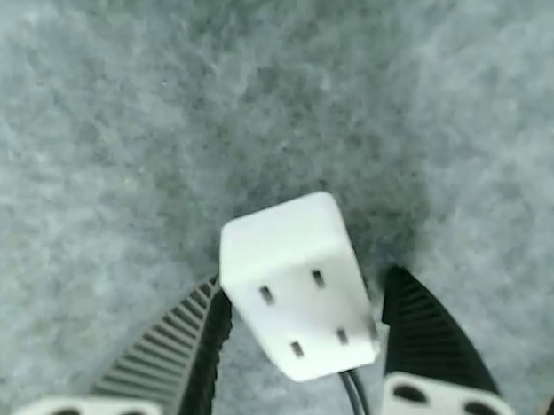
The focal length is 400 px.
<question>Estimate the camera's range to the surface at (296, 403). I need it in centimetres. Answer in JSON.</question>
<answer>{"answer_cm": 11.9}</answer>
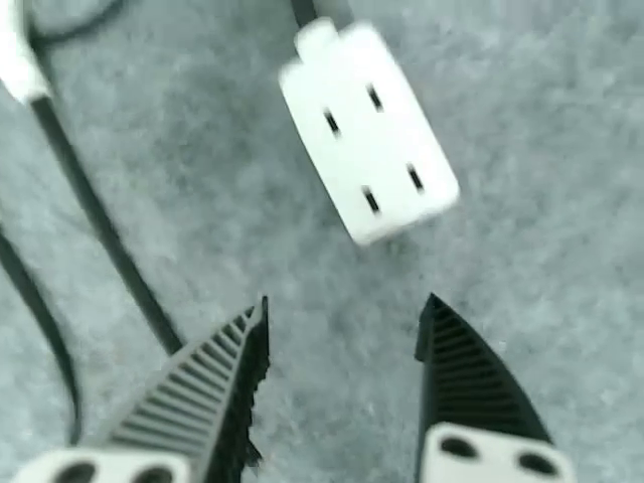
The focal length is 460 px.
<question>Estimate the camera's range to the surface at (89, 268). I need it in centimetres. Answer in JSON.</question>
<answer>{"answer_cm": 13.2}</answer>
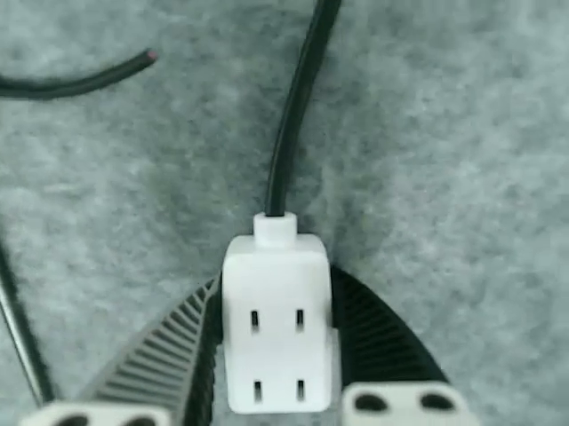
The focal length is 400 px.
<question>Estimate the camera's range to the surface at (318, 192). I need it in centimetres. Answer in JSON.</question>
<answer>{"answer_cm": 11.0}</answer>
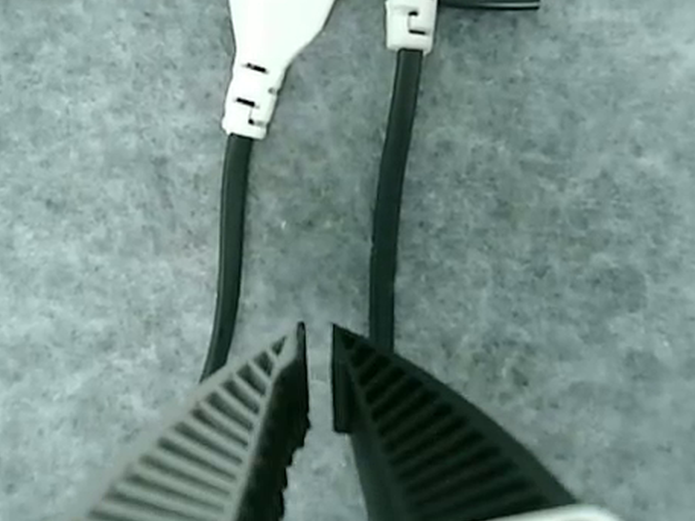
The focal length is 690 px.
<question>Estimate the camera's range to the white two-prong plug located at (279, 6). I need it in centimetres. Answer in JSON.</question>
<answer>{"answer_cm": 10.9}</answer>
